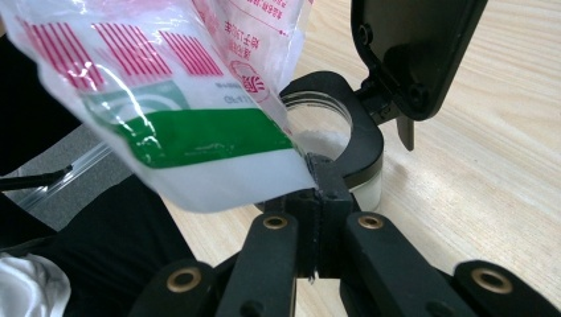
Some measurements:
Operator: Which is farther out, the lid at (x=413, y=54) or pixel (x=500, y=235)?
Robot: Pixel (x=500, y=235).
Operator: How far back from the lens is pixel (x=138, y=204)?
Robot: It's about 38.3 centimetres away.
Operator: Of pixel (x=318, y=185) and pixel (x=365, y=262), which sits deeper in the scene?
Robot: I'd go with pixel (x=318, y=185).
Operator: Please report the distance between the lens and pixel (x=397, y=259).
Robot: 5.9 centimetres, roughly.
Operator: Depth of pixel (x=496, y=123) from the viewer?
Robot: That's 20.9 centimetres.
